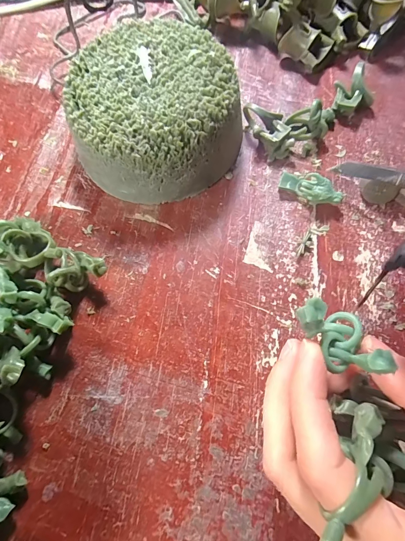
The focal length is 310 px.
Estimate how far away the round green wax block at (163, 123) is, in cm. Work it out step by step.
Edge pixels: (155, 18), (154, 204)
Actual span ≈ 11.7 cm
Span in the image = √((155 − 154)² + (204 − 18)²) = 186 px
Distance = focal length × actual span ÷ span in the image = 310 × 11.7 ÷ 186 = 19.5 cm
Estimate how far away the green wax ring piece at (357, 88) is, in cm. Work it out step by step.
Edge pixels: (363, 61), (337, 115)
Actual span ≈ 4.1 cm
Span in the image = √((363 − 337)² + (115 − 61)²) = 60 px
Distance = focal length × actual span ÷ span in the image = 310 × 4.1 ÷ 60 = 21.2 cm
